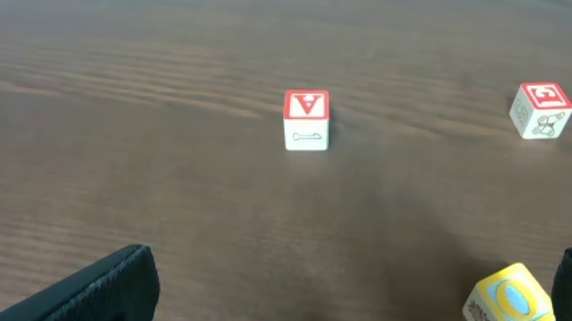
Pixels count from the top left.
To move the view from the cube near (305, 103) over to the block near (507, 309), should the camera pan left or right?
=> right
If the picture were reflected across its vertical centre line, is the cube near (305, 103) then to the left or right of the block near (507, 309)?
=> right
Suppose the picture is drawn on a screen starting at its bottom row. Which shows up first, the cube near (305, 103) or the block near (507, 309)?
=> the block
